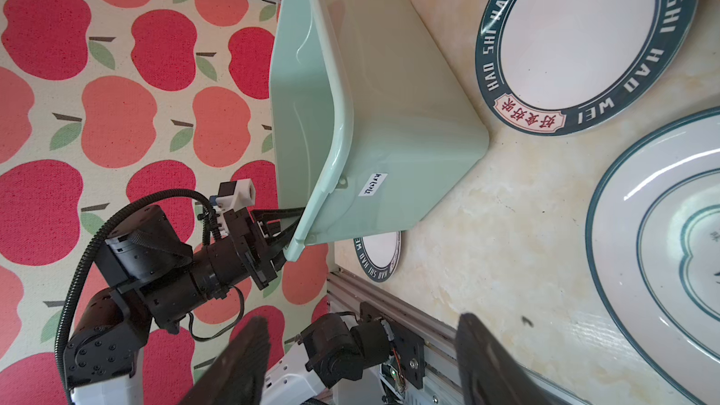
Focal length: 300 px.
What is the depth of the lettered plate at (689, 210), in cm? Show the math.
Real size ~ 17.1 cm
Edge pixels: (688, 117), (688, 396)
Size in pixels = 396 - 117 = 279 px
Depth = focal length * real size / size in pixels = 300 * 17.1 / 279 = 18.4 cm
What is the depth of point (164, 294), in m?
0.336
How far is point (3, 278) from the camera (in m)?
0.553
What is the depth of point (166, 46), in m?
0.715
